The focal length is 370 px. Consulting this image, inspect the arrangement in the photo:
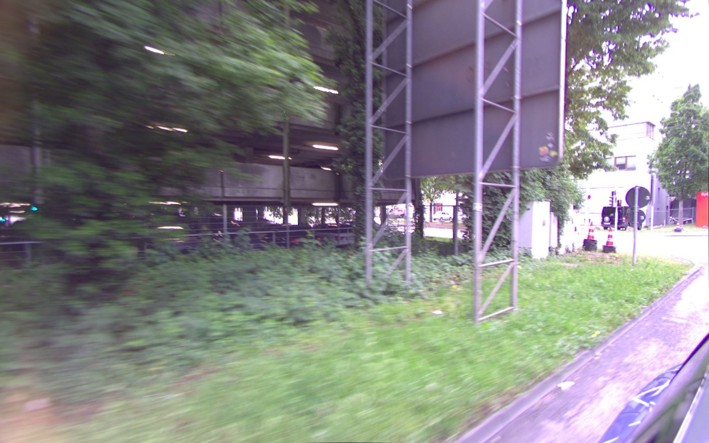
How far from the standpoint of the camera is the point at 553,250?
37.8 ft

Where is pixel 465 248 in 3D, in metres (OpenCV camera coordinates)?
(3.49, 0.90, 11.07)

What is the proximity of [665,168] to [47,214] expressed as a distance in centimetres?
5128

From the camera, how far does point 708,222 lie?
1419 inches

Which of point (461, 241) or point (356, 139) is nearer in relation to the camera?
point (461, 241)

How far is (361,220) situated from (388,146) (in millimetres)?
5114

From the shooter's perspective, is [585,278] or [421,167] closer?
[421,167]

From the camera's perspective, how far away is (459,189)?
10.0m

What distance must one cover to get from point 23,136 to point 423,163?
546 cm

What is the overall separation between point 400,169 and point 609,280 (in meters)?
4.49

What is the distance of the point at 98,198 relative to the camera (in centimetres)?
379

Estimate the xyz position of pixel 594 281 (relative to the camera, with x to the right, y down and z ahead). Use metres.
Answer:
(4.54, 1.15, 6.80)

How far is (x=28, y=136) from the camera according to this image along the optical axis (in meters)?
3.48

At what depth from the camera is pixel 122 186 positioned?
3763 mm

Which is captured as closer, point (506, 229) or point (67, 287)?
point (67, 287)

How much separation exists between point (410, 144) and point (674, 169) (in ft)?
141

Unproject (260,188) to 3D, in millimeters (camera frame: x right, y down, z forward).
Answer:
(-3366, -1051, 13781)

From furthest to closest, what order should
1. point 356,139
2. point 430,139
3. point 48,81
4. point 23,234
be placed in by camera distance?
point 356,139 > point 430,139 > point 23,234 > point 48,81

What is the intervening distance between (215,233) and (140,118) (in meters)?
8.42

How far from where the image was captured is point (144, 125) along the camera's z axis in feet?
14.6

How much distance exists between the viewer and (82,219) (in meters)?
3.96

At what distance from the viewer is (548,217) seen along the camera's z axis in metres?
11.1

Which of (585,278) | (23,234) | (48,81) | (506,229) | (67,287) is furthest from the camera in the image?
(506,229)
